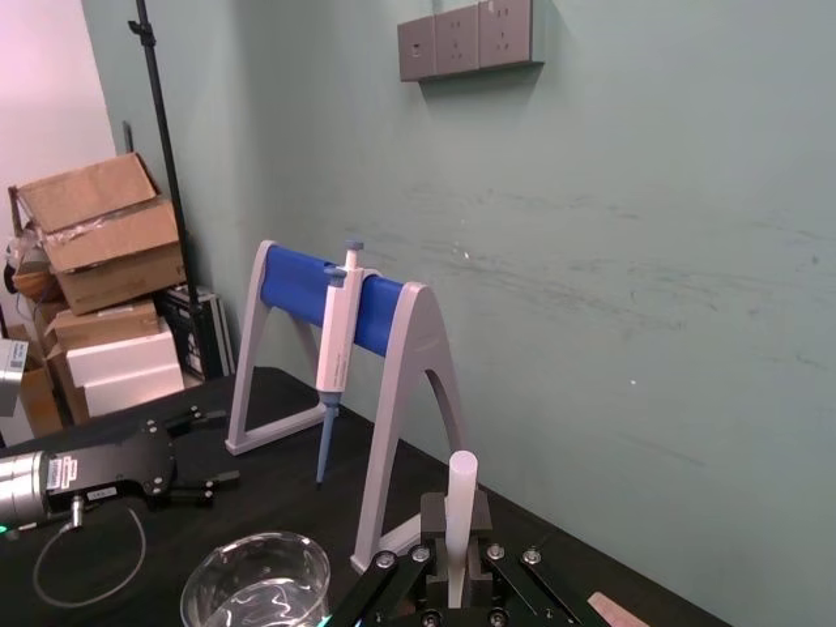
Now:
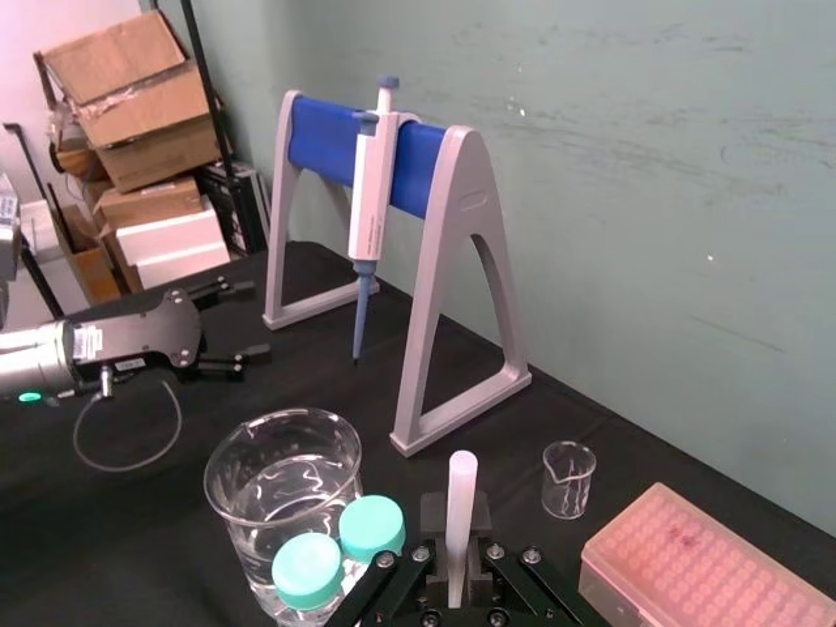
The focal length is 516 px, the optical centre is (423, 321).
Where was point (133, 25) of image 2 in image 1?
[110, 165]
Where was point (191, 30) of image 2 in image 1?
[169, 171]
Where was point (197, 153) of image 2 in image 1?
[159, 277]
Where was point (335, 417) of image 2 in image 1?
[306, 540]
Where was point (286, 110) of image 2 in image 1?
[261, 257]
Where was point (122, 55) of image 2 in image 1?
[95, 190]
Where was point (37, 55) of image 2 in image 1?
[12, 189]
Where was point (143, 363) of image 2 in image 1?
[114, 492]
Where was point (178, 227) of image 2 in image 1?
[132, 349]
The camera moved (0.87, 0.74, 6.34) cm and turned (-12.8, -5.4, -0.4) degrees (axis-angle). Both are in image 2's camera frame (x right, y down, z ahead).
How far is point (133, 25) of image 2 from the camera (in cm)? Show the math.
In image 1: (110, 165)
Lens distortion: small
Without the rotation = (110, 165) rotated by (12.8, 5.4, 0.4) degrees = (148, 38)
Disparity in x = 148 - 133 = 15 px
Pixels from centre = 148 - 423 = -275 px
Depth = (focal length × move right - pixels from centre × move ahead) / disparity = (516 × 0.87 - (-275) × 6.34) / 15 = (448.92 - (-1743.5)) / 15 = 2192.42 / 15 = 146.2 cm
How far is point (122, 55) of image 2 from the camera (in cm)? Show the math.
In image 1: (95, 190)
Lens distortion: small
Without the rotation = (95, 190) rotated by (12.8, 5.4, 0.4) degrees = (137, 67)
Disparity in x = 137 - 122 = 15 px
Pixels from centre = 137 - 423 = -286 px
Depth = (focal length × move right - pixels from centre × move ahead) / disparity = (516 × 0.87 - (-286) × 6.34) / 15 = (448.92 - (-1813.24)) / 15 = 2262.16 / 15 = 150.8 cm
